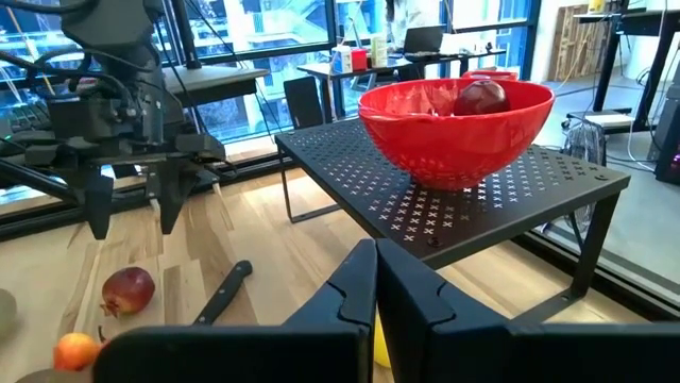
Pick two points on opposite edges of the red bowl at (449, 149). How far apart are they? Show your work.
True size ≈ 11.6 cm
Edge pixels: (371, 137), (540, 129)
Size in the image = sqrt((540 - 371)^2 + (137 - 129)^2) = 169 px
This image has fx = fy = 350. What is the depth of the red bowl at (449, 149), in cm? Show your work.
Depth = focal length * true size / size in the image = 350 * 11.6 / 169 = 24.0 cm
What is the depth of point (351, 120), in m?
0.500
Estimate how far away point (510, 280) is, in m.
0.377
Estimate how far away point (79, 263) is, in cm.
47.0
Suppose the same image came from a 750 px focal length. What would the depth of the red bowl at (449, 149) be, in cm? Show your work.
Depth = focal length * true size / size in the image = 750 * 11.6 / 169 = 51.5 cm
